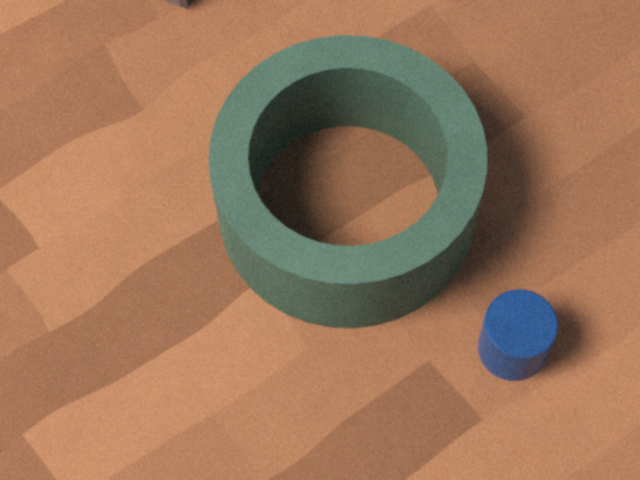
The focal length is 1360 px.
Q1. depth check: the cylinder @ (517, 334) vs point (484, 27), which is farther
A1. Point (484, 27).

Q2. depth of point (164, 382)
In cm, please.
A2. 53 cm.

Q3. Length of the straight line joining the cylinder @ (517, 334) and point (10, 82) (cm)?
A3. 25 cm.

